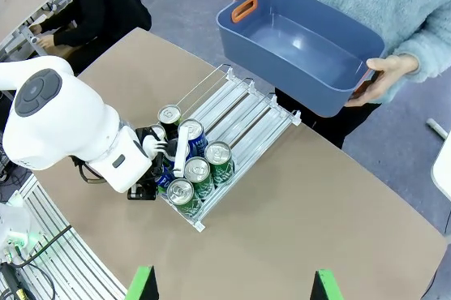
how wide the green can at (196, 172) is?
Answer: 0.040 m
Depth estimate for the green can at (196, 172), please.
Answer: 0.550 m
